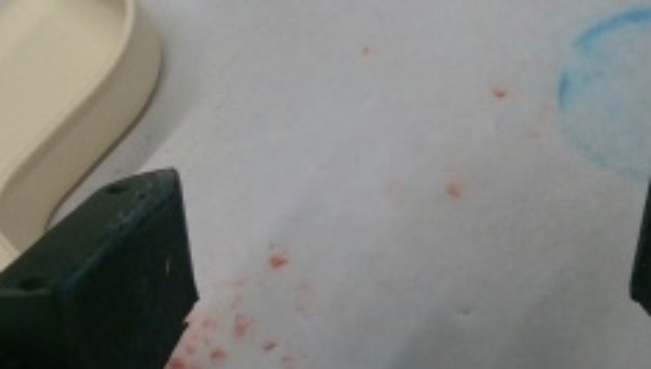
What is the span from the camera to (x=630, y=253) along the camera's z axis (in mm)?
119

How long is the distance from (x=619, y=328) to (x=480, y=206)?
0.040 meters

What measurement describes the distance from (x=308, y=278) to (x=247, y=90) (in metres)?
0.065

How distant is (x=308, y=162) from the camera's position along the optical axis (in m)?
0.160

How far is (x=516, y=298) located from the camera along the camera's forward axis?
12.3 cm

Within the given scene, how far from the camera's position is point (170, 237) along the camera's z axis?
10.2 centimetres

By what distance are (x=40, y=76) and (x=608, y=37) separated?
0.178 m

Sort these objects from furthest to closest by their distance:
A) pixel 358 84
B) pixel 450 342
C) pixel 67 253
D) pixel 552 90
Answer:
1. pixel 358 84
2. pixel 552 90
3. pixel 450 342
4. pixel 67 253

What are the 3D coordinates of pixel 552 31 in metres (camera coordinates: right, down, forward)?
(0.059, -0.039, 0.154)

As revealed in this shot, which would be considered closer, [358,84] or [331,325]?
[331,325]

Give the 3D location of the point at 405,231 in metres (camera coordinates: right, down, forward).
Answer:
(0.019, 0.011, 0.140)

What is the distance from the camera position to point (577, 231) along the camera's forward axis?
126 mm

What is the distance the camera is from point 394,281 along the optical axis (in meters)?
0.135

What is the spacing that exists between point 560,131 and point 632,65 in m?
0.025

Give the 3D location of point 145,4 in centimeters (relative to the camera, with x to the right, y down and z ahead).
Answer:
(-6.1, -6.1, 21.8)

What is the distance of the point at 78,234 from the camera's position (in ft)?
0.283

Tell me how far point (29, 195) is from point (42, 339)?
0.354 ft

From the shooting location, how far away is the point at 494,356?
0.119 metres

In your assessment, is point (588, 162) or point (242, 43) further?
point (242, 43)

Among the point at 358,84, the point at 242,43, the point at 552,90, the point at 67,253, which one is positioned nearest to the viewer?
the point at 67,253

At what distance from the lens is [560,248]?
12.5cm

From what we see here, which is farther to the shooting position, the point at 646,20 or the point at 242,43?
the point at 242,43

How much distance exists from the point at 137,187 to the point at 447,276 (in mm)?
67
